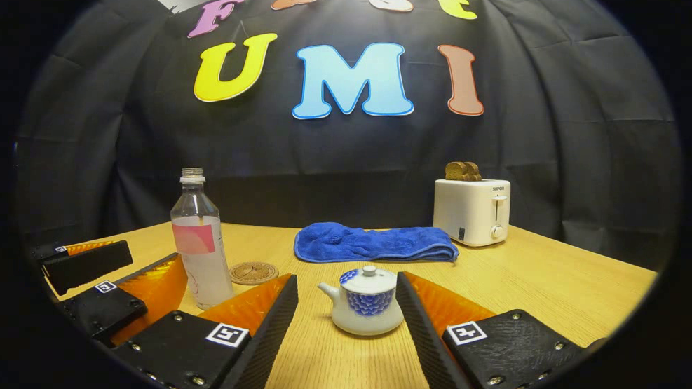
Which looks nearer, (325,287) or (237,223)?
(325,287)

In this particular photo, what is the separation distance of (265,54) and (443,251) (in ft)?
2.77

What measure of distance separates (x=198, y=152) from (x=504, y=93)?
3.855 feet

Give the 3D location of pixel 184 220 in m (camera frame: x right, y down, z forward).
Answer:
(-0.162, 0.032, 0.179)

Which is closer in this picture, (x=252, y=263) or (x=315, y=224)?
(x=252, y=263)

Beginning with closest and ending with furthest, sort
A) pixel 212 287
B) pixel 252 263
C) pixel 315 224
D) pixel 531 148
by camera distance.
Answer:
1. pixel 212 287
2. pixel 252 263
3. pixel 315 224
4. pixel 531 148

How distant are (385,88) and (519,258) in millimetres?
638

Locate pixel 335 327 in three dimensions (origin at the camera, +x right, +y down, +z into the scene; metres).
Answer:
(-0.011, 0.163, 0.200)

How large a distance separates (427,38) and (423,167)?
0.59 metres

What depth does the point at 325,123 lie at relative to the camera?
628 millimetres

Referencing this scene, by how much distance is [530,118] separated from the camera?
56.3cm

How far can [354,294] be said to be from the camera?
17.9 cm

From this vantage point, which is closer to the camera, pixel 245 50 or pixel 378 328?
pixel 378 328

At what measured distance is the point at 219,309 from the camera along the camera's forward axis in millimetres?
89

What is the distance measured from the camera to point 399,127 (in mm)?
633

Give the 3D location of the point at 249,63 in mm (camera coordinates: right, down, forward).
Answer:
(-335, -504, 586)

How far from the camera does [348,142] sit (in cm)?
63.5

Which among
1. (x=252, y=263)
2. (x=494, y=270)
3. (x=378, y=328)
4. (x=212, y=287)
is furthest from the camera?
(x=252, y=263)

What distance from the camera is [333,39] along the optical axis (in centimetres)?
60.8

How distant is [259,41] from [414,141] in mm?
691

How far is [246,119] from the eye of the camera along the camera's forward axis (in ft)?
2.05

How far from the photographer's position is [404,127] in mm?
633

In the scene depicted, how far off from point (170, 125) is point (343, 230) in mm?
733
